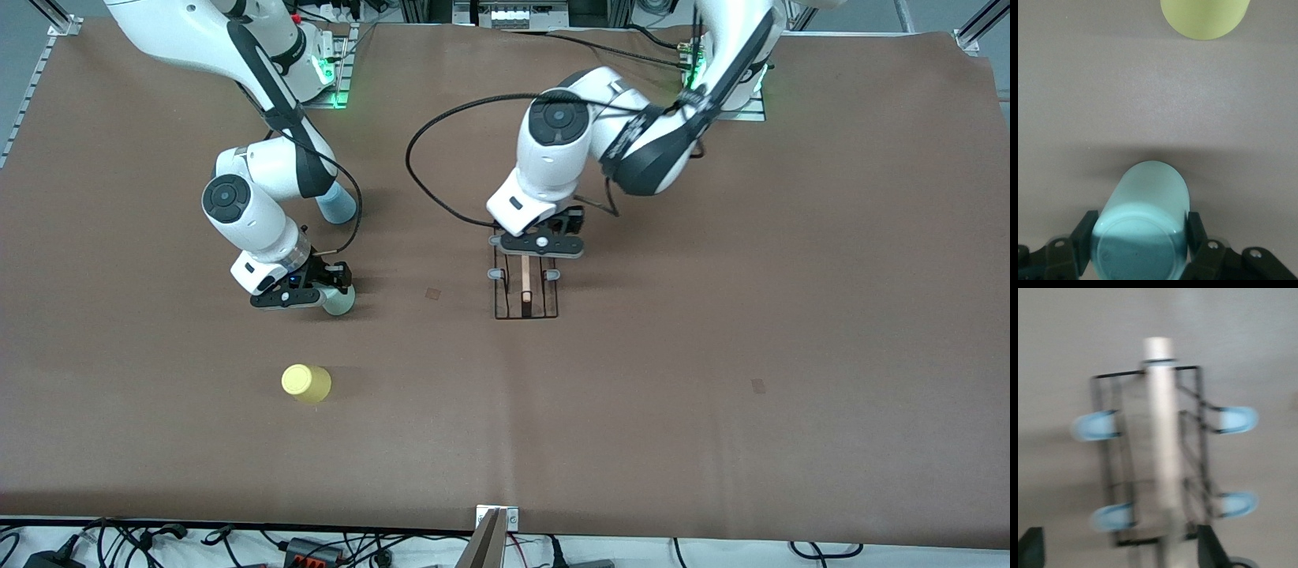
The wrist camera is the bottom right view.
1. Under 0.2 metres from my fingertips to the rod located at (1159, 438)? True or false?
True
